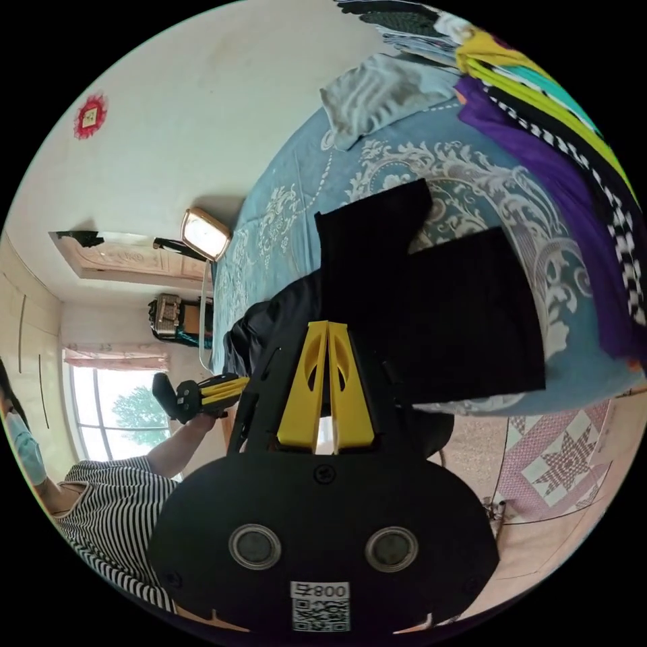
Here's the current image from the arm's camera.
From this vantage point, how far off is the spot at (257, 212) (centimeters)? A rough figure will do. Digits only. 82
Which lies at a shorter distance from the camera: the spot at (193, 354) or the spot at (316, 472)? spot at (316, 472)
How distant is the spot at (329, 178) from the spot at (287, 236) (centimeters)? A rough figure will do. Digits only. 22
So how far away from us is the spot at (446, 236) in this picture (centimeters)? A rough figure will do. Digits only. 22
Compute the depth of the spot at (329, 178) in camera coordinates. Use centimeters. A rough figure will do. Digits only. 42
